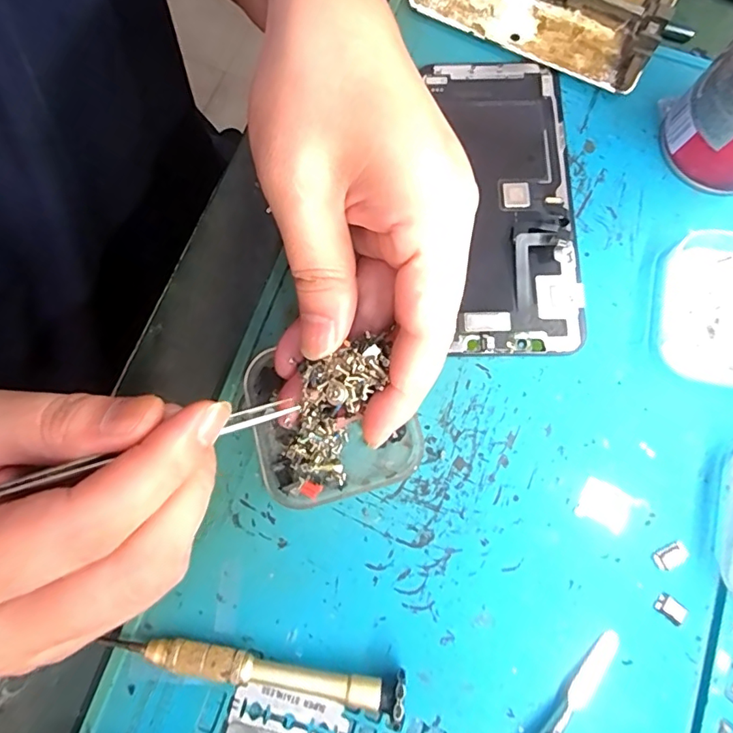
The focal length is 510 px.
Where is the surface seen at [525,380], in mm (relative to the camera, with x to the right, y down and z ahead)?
(67, 5, 214)

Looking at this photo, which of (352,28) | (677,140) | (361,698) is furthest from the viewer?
(677,140)

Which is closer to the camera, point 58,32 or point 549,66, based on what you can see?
point 58,32

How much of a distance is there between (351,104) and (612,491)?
17.4cm

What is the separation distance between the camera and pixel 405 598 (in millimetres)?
204

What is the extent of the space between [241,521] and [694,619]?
0.176m

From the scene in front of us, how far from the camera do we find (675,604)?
199 millimetres

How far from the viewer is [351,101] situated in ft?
0.452

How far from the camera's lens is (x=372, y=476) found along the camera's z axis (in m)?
0.210

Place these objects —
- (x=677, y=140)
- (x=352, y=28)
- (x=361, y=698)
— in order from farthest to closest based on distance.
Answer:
1. (x=677, y=140)
2. (x=361, y=698)
3. (x=352, y=28)

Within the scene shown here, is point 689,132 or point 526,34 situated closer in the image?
point 689,132

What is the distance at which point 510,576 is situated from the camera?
20.5 centimetres

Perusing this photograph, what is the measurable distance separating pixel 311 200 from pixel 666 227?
16.8 centimetres

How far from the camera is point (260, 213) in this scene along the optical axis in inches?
8.92

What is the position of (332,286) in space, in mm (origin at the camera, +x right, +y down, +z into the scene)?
(-11, -27, 165)

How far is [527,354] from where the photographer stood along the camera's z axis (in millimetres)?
214

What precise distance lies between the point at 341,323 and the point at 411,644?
4.92 inches

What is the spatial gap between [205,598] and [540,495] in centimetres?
13.6

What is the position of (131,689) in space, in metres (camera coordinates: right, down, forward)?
(-0.087, 0.118, 0.201)

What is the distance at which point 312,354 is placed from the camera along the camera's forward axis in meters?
0.172

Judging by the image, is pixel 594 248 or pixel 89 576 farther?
pixel 594 248

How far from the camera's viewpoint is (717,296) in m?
0.212

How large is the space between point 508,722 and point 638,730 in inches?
1.81
